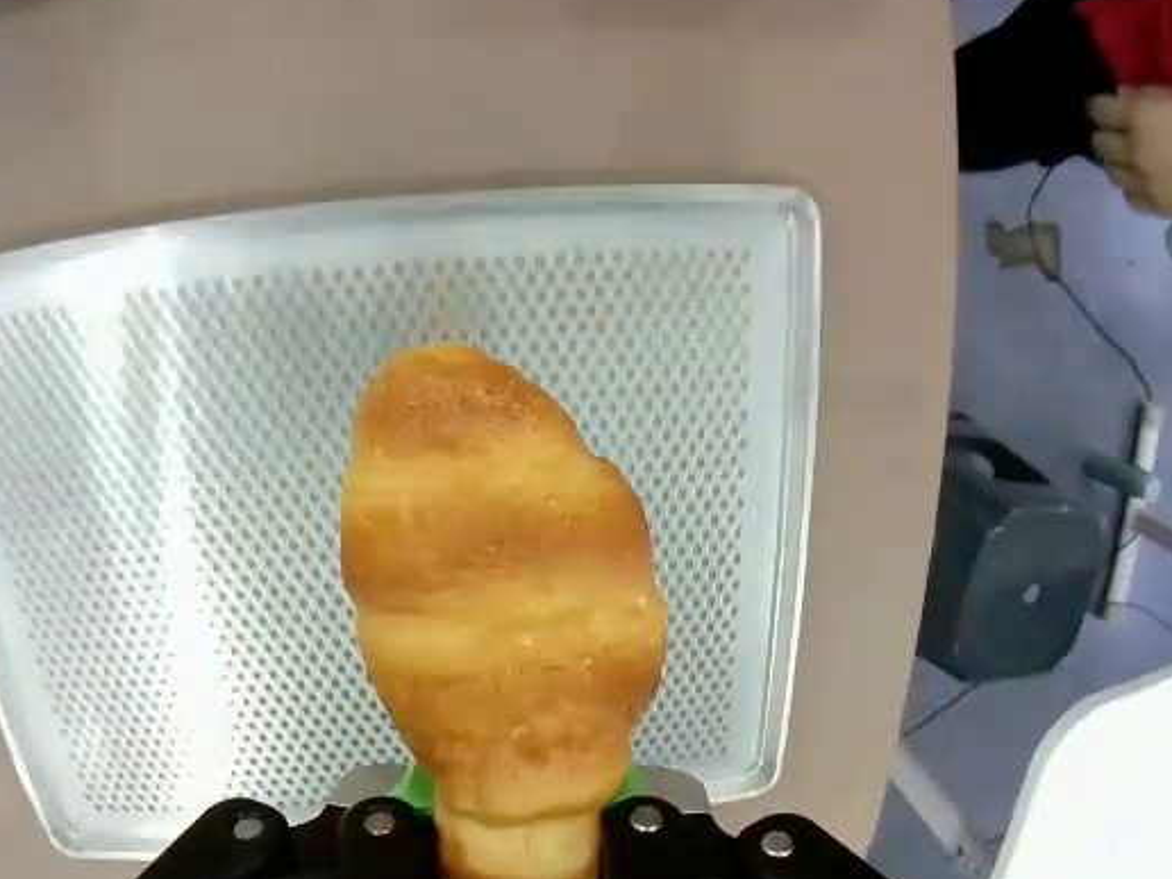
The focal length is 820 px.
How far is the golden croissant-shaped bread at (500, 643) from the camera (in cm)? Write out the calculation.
Actual size ~ 4.2 cm
Opposite edges: (370, 676), (661, 603)
Apparent size = sqrt((661 - 370)**2 + (676 - 603)**2) = 300 px
Depth = focal length * actual size / apparent size = 820 * 4.2 / 300 = 11.5 cm
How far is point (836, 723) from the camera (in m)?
0.429
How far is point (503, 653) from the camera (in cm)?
10.3
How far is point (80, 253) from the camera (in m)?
0.297
